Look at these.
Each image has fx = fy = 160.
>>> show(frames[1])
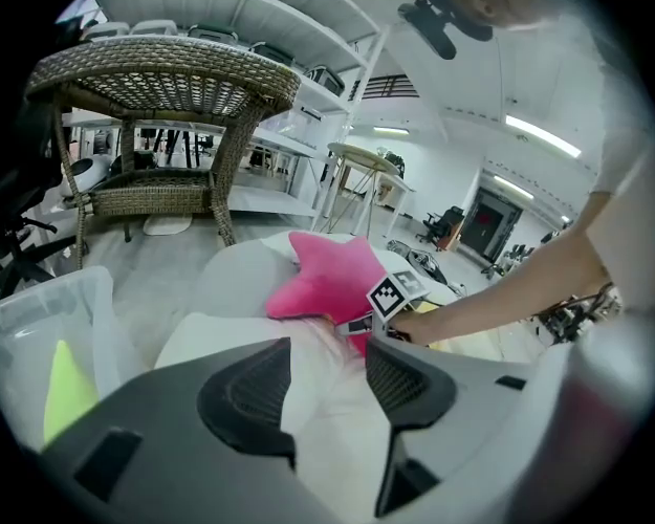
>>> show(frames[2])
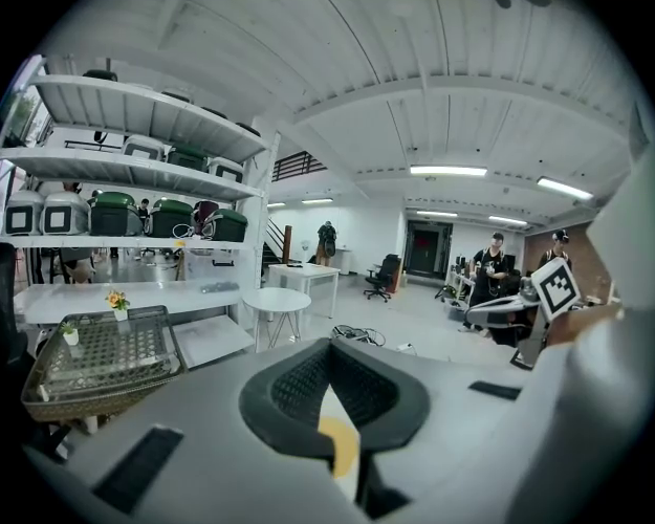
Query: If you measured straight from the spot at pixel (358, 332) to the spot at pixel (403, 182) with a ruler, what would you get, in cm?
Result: 368.0 cm.
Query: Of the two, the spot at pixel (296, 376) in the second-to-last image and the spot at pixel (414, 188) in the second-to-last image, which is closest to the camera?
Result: The spot at pixel (296, 376) in the second-to-last image.
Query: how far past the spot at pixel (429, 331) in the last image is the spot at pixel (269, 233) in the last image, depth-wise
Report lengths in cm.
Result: 343.7 cm.
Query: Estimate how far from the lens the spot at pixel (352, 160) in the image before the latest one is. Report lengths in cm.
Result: 101.5 cm.
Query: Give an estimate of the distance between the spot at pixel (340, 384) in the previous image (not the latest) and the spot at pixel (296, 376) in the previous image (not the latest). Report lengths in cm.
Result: 9.5 cm.
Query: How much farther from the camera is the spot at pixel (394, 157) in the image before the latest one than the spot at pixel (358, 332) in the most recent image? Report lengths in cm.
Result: 170.4 cm.
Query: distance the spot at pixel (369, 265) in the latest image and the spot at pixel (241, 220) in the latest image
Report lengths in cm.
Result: 395.8 cm.
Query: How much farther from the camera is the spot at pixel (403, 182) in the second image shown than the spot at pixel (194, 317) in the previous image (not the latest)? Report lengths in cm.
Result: 330.2 cm.
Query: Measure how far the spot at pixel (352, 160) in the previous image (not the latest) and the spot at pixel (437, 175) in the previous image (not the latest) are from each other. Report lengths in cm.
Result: 398.9 cm.
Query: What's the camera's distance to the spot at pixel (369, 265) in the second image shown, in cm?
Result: 460.1 cm.
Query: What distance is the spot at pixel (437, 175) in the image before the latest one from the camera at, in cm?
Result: 341.5 cm.
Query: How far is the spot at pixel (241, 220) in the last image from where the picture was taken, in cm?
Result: 118.6 cm.
